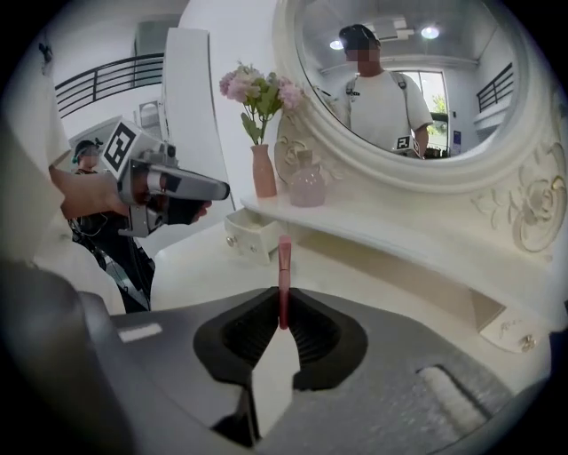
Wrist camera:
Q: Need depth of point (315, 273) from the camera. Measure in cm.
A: 22.9 cm
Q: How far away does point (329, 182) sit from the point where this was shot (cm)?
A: 28.4 cm
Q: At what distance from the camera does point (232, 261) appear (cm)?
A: 27.6 cm
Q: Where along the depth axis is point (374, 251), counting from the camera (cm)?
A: 24.6 cm
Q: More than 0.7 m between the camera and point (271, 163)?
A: No
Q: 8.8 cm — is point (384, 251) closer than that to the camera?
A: No
